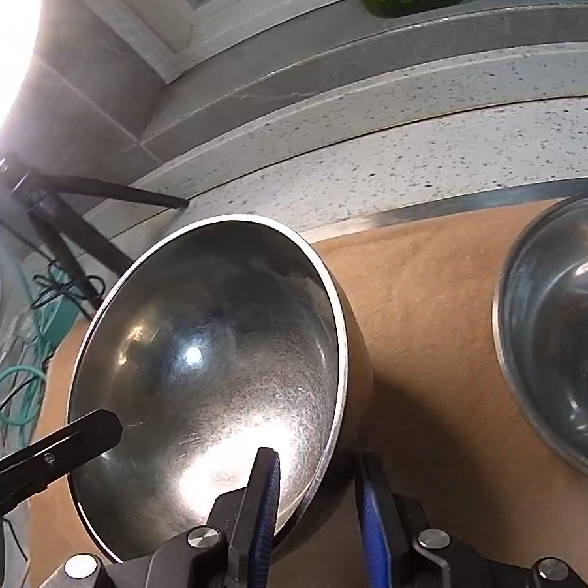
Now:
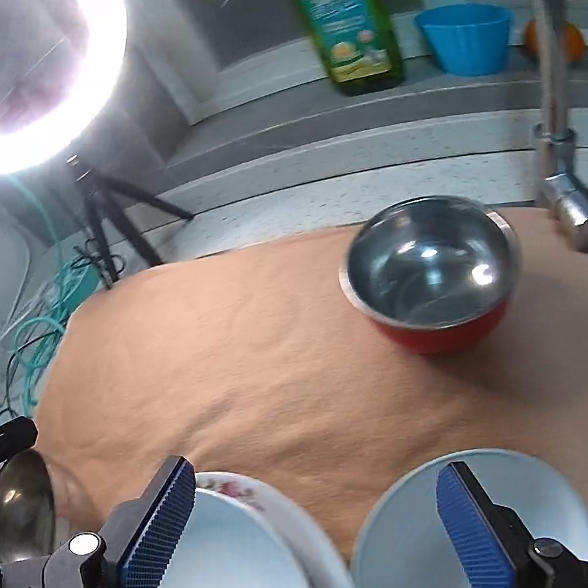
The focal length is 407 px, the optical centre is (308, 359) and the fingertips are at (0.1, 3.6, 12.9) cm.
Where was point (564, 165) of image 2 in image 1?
out of view
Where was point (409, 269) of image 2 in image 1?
[577, 305]
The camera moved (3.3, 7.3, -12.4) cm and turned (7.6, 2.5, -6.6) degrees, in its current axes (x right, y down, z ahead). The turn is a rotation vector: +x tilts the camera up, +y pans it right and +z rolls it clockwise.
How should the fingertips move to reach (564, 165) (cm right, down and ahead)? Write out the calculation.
Same point in image 1: out of view, so can't triangulate
Depth ≈ 22.1 cm
Right of the camera ≈ 18.2 cm
Down from the camera ≈ -13.8 cm
From the fingertips = (right, down, depth) − fingertips = (18.2, -13.8, 22.1) − (0.1, 3.6, 12.9) = (18.1, -17.4, 9.2) cm
Between the fingers? no
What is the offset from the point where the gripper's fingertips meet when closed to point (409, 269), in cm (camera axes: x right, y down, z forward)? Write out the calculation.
Same point in image 1: (577, 305)
Lens distortion: too large to triangulate
Depth ≈ 25.3 cm
Right of the camera ≈ 6.6 cm
Down from the camera ≈ -5.8 cm
From the fingertips = (right, down, depth) − fingertips = (6.6, -5.8, 25.3) − (0.1, 3.6, 12.9) = (6.5, -9.4, 12.4) cm
Between the fingers? no
